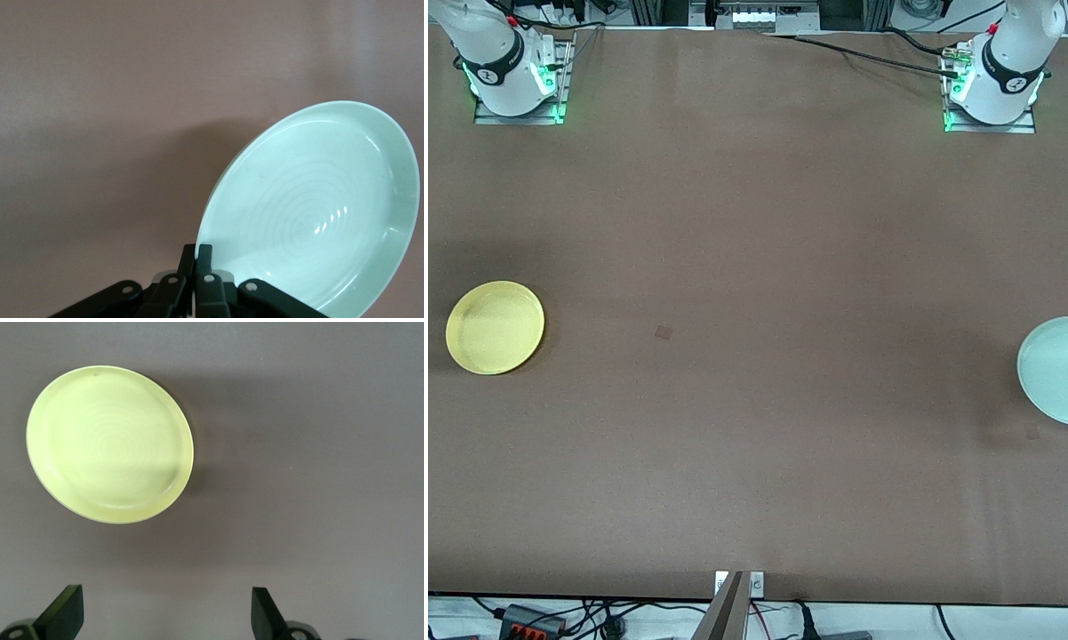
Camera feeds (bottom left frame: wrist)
[request] Please find the distance between the yellow plate located at (x=109, y=444) and the gripper's fingertips. (Unit: metres) Round it. Just the number.
[reply] 0.22
